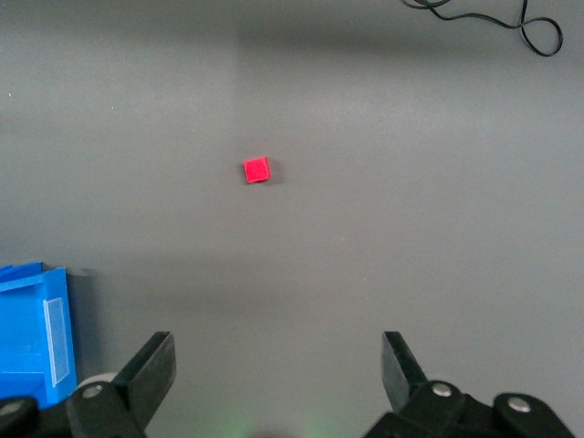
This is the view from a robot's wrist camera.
Give me the range from the camera to the spot at pixel (34, 90). Roughly is fine.

~60 cm

Please tell me the depth of the spot at pixel (301, 323) as seen from the camera. Roughly is fine.

~66 cm

From the camera's point of view, how much farther is the spot at pixel (288, 395) than the spot at pixel (382, 100)? Roughly is fine.

~11 cm

Give me the range from the camera to the spot at pixel (126, 190). Roughly is fine.

~62 cm

